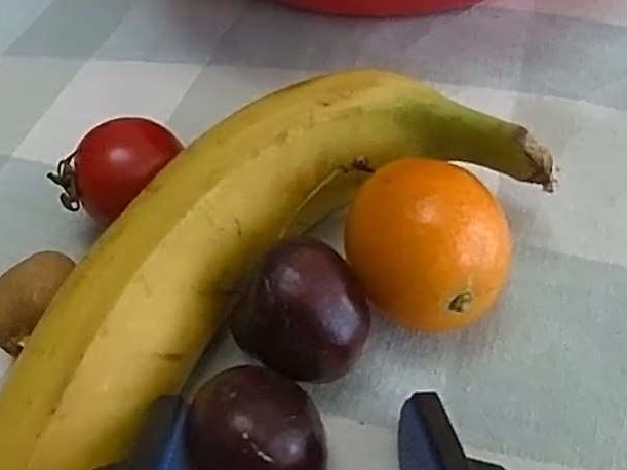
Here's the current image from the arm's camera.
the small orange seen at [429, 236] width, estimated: 3.4 centimetres
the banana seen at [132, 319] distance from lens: 11.8 centimetres
